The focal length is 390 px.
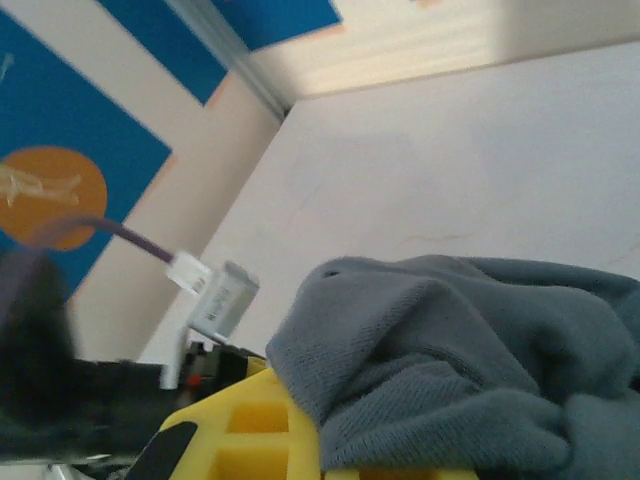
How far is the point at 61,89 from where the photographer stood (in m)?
0.596

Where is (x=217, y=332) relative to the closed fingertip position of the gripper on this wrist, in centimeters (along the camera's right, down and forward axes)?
(-5.9, 1.9, 13.0)

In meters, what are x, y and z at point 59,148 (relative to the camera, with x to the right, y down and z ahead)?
(-0.400, -0.142, 0.602)

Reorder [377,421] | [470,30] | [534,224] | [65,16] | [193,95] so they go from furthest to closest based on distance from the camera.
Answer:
[193,95], [65,16], [470,30], [534,224], [377,421]

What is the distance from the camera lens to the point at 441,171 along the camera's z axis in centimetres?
50.5

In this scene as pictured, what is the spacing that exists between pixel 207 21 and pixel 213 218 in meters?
0.372

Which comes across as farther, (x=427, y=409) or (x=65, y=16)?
(x=65, y=16)

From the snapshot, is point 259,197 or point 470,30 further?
point 259,197

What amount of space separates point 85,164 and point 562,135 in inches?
26.66

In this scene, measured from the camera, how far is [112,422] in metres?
0.213

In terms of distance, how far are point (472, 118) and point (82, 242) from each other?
0.627m

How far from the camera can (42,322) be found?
17.6cm

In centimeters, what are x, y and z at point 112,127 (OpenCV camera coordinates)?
(-34.4, -18.9, 65.3)

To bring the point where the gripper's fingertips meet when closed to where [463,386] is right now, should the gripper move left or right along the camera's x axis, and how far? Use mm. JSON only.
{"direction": "right", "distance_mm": 23}

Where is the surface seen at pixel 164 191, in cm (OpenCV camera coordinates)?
(-28.5, -9.0, 72.8)

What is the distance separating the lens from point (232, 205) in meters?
0.760

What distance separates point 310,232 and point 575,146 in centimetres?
34.5

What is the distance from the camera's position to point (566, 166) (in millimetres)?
410

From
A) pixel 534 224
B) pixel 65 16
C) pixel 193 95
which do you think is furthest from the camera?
pixel 193 95

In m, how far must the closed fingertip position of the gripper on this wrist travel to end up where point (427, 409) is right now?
0.036

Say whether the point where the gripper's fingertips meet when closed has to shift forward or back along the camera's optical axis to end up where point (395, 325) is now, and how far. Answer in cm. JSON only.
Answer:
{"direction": "back", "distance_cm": 2.0}

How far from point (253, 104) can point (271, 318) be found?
0.509 meters

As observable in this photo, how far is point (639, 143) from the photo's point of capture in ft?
1.247

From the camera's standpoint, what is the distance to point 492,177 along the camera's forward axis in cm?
45.5

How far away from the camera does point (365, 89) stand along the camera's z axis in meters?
0.709

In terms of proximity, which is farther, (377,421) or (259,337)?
(259,337)

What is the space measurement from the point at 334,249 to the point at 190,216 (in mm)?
361
